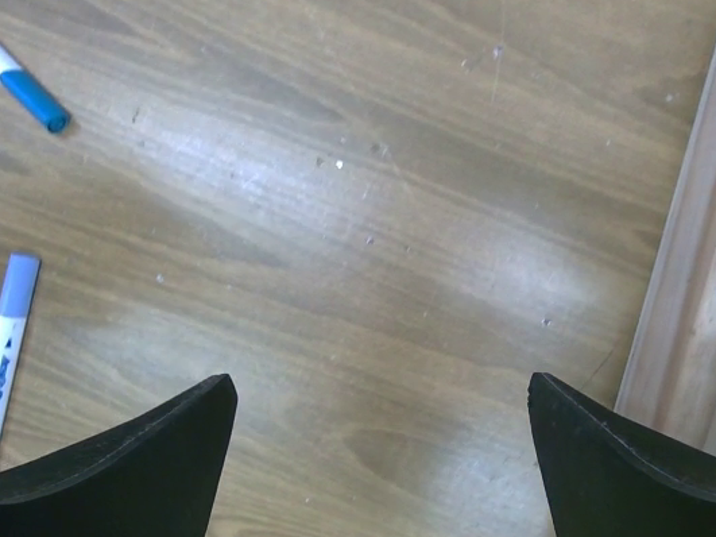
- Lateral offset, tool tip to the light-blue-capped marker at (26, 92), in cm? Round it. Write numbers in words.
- Left seventeen centimetres
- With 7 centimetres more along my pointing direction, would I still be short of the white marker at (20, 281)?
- Yes
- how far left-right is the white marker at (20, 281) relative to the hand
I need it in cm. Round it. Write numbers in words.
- Left eighteen centimetres
